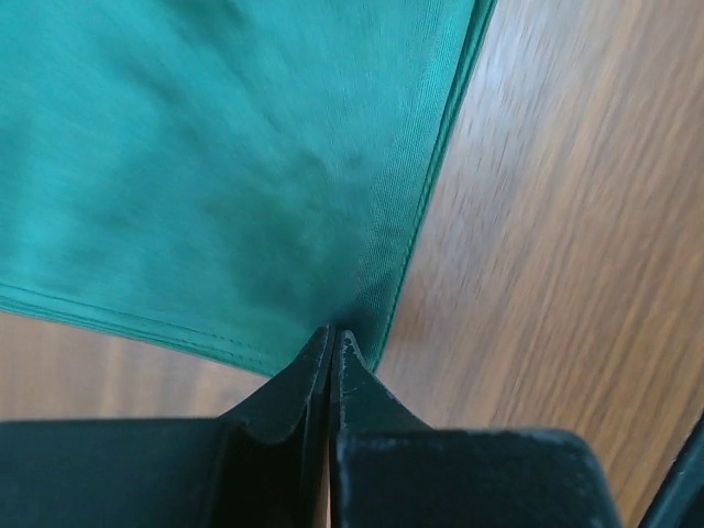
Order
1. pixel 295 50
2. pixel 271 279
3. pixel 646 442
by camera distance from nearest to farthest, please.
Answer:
1. pixel 295 50
2. pixel 271 279
3. pixel 646 442

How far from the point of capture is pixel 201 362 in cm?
16.1

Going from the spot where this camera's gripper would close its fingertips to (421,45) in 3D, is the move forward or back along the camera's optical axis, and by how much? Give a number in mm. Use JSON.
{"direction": "back", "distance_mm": 20}

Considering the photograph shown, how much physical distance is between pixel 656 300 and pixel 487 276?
0.064 m

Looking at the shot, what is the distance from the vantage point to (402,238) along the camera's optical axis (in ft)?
0.476

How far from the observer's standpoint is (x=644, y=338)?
160 mm

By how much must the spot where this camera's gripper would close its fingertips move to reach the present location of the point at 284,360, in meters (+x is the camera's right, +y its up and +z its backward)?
(-0.020, -0.010, -0.011)

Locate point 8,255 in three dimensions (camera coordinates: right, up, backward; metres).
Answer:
(-0.122, 0.004, -0.148)

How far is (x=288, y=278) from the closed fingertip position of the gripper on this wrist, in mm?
26

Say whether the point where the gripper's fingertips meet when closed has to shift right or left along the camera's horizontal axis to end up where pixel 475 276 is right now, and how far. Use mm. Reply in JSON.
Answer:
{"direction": "right", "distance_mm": 49}

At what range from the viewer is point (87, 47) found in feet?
0.422

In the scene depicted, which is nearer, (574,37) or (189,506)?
(189,506)

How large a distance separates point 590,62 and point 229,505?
15.3 centimetres

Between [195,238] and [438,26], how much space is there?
0.335ft

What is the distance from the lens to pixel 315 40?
12.7 cm

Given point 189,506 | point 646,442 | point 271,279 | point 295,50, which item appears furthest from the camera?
point 646,442

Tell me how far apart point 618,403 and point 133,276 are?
18.9 cm

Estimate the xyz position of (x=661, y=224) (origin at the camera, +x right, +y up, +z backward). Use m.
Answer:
(0.105, 0.015, -0.147)

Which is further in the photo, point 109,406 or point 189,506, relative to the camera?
point 109,406

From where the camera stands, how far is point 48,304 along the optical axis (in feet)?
0.501

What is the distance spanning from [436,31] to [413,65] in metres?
0.012

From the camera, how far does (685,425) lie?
0.558 ft

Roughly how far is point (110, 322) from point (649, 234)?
19.4 centimetres

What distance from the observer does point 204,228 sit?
0.473 ft

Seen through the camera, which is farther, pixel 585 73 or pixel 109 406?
pixel 109 406

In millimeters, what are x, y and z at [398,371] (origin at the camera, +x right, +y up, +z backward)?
(15, -39, -162)

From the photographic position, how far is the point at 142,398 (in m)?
0.165
